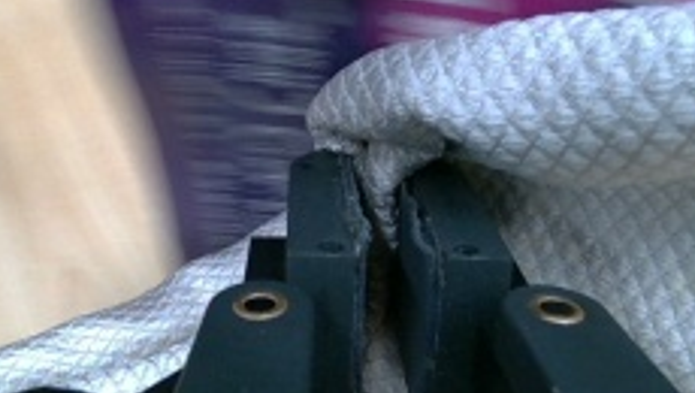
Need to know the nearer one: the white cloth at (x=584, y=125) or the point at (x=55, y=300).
white cloth at (x=584, y=125)
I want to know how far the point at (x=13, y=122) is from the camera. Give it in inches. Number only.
9.5
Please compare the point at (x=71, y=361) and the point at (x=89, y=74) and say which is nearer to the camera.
point at (x=71, y=361)
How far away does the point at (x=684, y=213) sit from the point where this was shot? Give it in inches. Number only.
3.5
